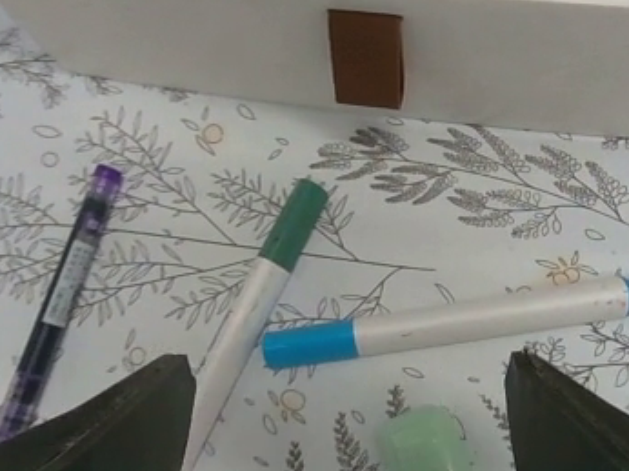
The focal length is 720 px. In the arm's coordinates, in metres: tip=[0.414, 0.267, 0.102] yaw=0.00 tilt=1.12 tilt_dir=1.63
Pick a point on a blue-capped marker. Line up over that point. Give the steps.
Blue-capped marker: pixel (609, 299)
Going straight down, the gripper lands at: (381, 402)
Gap right in the image ≈ 0.072 m
Gap up in the image ≈ 0.030 m
Image right, in the arm's axes = (cos(yaw), sin(yaw)) = (cos(0.00), sin(0.00)) = (1.000, 0.000)
Image up, in the arm's axes = (-sin(yaw), cos(yaw)) = (0.000, 1.000)
Move = gap right × image right + gap up × image up = 0.072 × (1.000, 0.000) + 0.030 × (0.000, 1.000) = (0.072, 0.030) m
New position = tip + move = (0.414, 0.267) + (0.072, 0.030) = (0.486, 0.297) m
Distance to move = √(0.072² + 0.030²) = 0.078 m
Lined up already (within 0.02 m)? 0.078 ≥ 0.02, so no
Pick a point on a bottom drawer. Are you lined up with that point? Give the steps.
Bottom drawer: pixel (504, 50)
Going straight down, the gripper lands at: (381, 402)
Gap right in the image ≈ 0.039 m
Gap up in the image ≈ 0.092 m
Image right, in the arm's axes = (cos(yaw), sin(yaw)) = (cos(0.00), sin(0.00)) = (1.000, 0.000)
Image up, in the arm's axes = (-sin(yaw), cos(yaw)) = (0.000, 1.000)
Move = gap right × image right + gap up × image up = 0.039 × (1.000, 0.000) + 0.092 × (0.000, 1.000) = (0.039, 0.092) m
New position = tip + move = (0.414, 0.267) + (0.039, 0.092) = (0.453, 0.359) m
Distance to move = √(0.039² + 0.092²) = 0.100 m
Lined up (within 0.02 m)? 0.100 ≥ 0.02, so no
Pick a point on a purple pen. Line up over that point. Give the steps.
Purple pen: pixel (19, 410)
Going straight down, the gripper lands at: (381, 402)
Gap right in the image ≈ -0.121 m
Gap up in the image ≈ -0.003 m
Image right, in the arm's axes = (cos(yaw), sin(yaw)) = (cos(0.00), sin(0.00)) = (1.000, 0.000)
Image up, in the arm's axes = (-sin(yaw), cos(yaw)) = (0.000, 1.000)
Move = gap right × image right + gap up × image up = -0.121 × (1.000, 0.000) + (-0.003) × (0.000, 1.000) = (-0.121, -0.003) m
New position = tip + move = (0.414, 0.267) + (-0.121, -0.003) = (0.293, 0.264) m
Distance to move = √((-0.121)² + (-0.003)²) = 0.121 m
Lined up already (within 0.02 m)? 0.121 ≥ 0.02, so no
